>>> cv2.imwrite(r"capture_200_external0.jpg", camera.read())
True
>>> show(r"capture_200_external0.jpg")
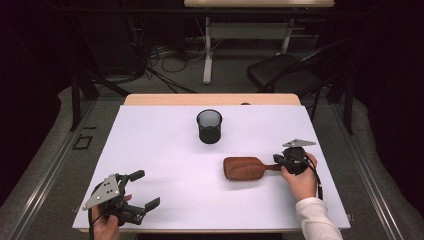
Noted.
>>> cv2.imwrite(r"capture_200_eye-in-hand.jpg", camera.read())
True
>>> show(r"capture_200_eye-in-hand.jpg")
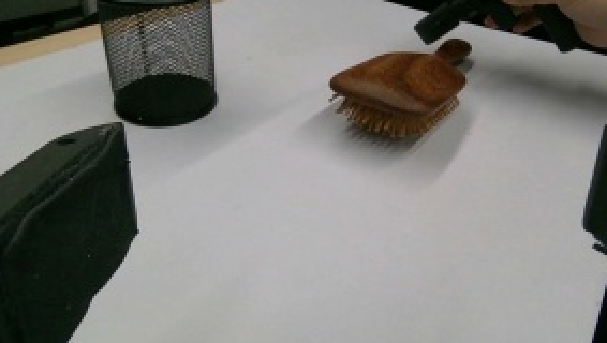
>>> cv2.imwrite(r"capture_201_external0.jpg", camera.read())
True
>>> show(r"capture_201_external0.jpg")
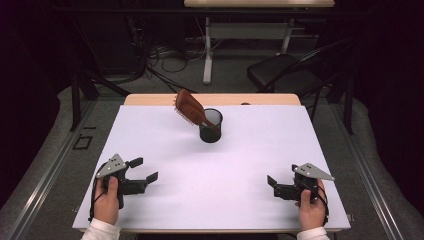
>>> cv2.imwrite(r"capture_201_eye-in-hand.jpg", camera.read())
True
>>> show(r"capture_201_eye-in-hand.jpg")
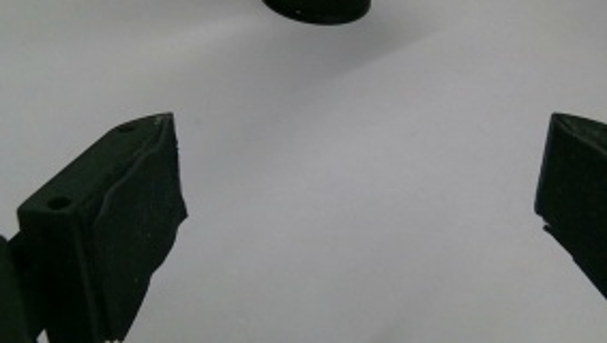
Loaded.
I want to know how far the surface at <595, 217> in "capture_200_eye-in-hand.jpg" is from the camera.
About 8.8 centimetres.
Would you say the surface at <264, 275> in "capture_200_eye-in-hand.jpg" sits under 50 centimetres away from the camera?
yes
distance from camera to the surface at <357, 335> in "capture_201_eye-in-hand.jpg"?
It's 17.0 centimetres away.
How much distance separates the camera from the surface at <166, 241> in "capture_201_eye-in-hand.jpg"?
The camera is 9.2 centimetres from the surface at <166, 241> in "capture_201_eye-in-hand.jpg".
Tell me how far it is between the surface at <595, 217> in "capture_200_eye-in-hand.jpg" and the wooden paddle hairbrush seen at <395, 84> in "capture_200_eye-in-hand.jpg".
Roughly 25.2 centimetres.
